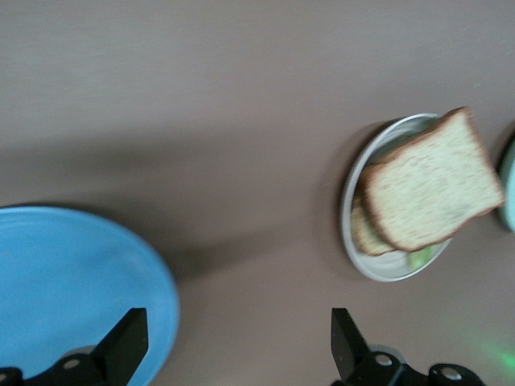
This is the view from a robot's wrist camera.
Q: In the robot's view, is the slice narrower than 6 cm?
A: no
Q: Pretend the robot grabs the slice and brings it to the blue plate @ (76, 271). Does the gripper carry it left or right in the frame?
A: left
Q: Relative to the photo, should the slice be pushed down or up so it arrives at the blue plate @ (76, 271)?
A: down
